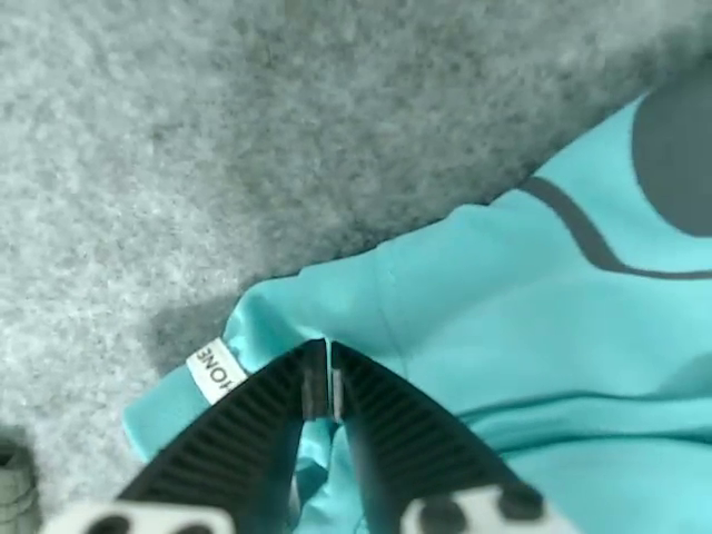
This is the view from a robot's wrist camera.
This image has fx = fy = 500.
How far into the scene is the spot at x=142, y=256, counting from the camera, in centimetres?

12.3 centimetres

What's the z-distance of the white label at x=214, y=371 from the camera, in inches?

4.8 inches

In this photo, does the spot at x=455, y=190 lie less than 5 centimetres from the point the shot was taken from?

no

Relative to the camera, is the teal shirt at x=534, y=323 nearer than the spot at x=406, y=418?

no

